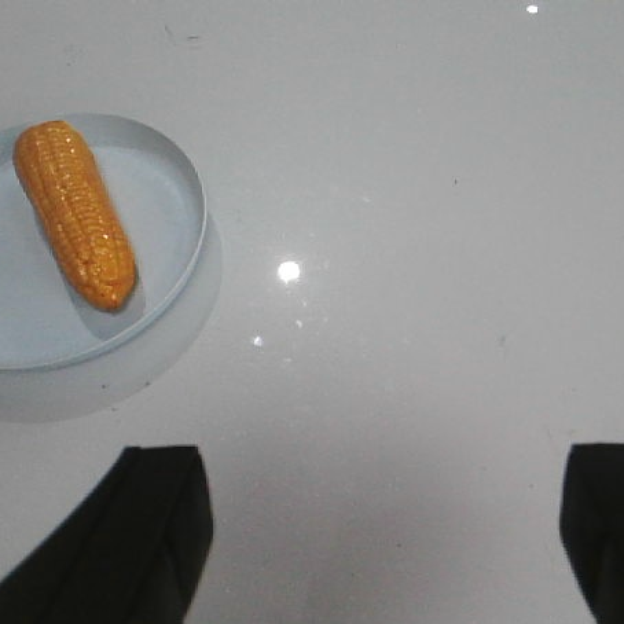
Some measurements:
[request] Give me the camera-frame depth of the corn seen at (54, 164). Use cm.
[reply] 39.9
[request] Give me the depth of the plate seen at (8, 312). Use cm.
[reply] 40.0
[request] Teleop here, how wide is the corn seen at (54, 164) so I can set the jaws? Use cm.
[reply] 4.0
